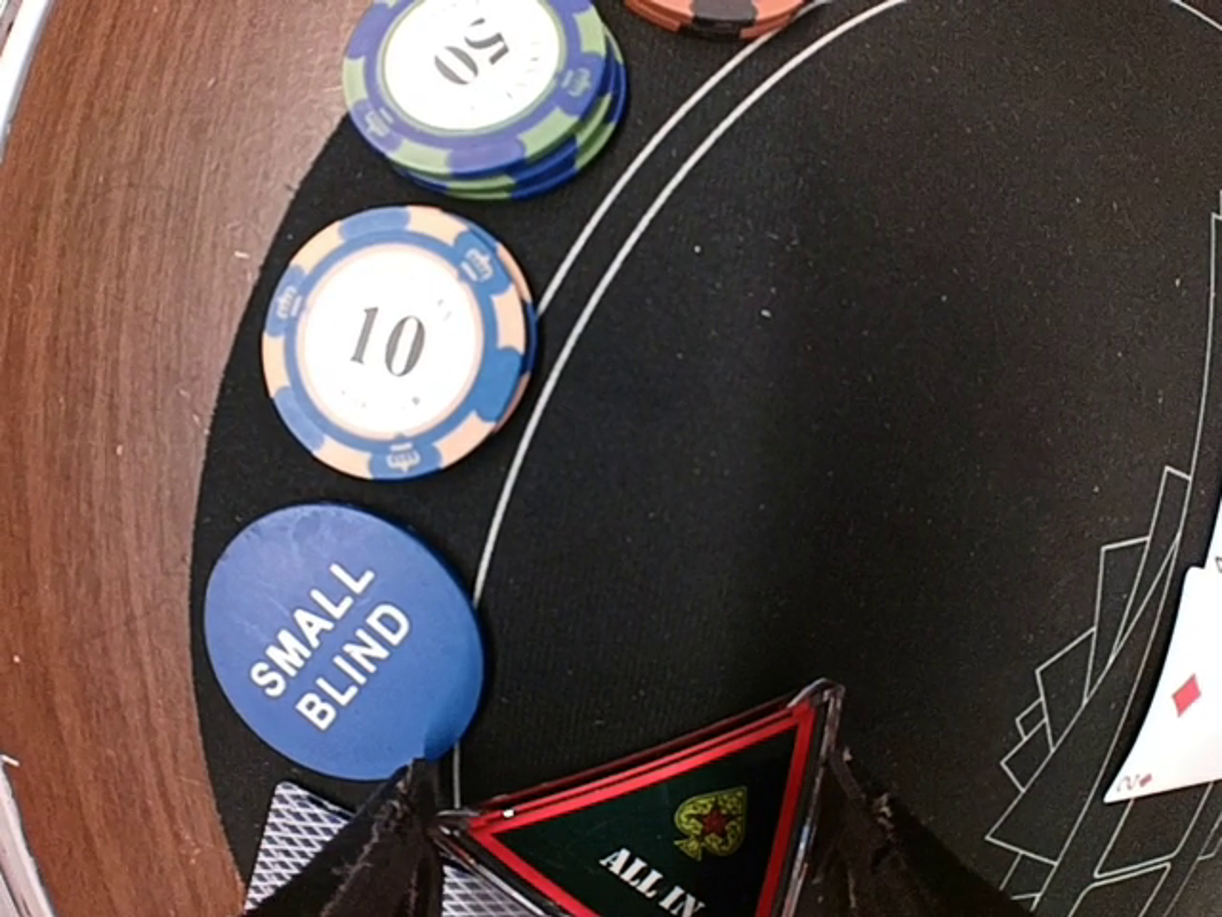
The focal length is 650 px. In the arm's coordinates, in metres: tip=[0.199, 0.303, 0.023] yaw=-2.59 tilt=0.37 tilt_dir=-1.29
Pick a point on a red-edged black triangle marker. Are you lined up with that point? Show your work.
Red-edged black triangle marker: pixel (697, 826)
Where the gripper would land: (630, 798)
Error right in the image ≈ 0.012 m
Error up in the image ≈ -0.006 m
Image right, in the arm's axes = (cos(yaw), sin(yaw)) = (cos(-2.59), sin(-2.59)) = (-0.852, -0.524)
Image up, in the arm's axes = (-sin(yaw), cos(yaw)) = (0.524, -0.852)
Move = error right * image right + error up * image up = 0.012 * (-0.852, -0.524) + (-0.006) * (0.524, -0.852) = (-0.013, -0.001) m
Target = tip + move = (0.199, 0.303) + (-0.013, -0.001) = (0.186, 0.302) m
Distance to move = sqrt((-0.013)^2 + (-0.001)^2) = 0.013 m
Lined up (within 0.02 m)? 0.013 < 0.02, so yes
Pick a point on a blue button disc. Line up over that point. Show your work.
Blue button disc: pixel (346, 650)
Where the gripper would land: (630, 798)
Error right in the image ≈ -0.044 m
Error up in the image ≈ 0.024 m
Image right, in the arm's axes = (cos(yaw), sin(yaw)) = (cos(-2.59), sin(-2.59)) = (-0.852, -0.524)
Image up, in the arm's axes = (-sin(yaw), cos(yaw)) = (0.524, -0.852)
Move = error right * image right + error up * image up = -0.044 * (-0.852, -0.524) + 0.024 * (0.524, -0.852) = (0.050, 0.003) m
Target = tip + move = (0.199, 0.303) + (0.050, 0.003) = (0.249, 0.306) m
Distance to move = sqrt(0.050^2 + 0.003^2) = 0.050 m
Already lined up (within 0.02 m)? 0.050 >= 0.02, so no
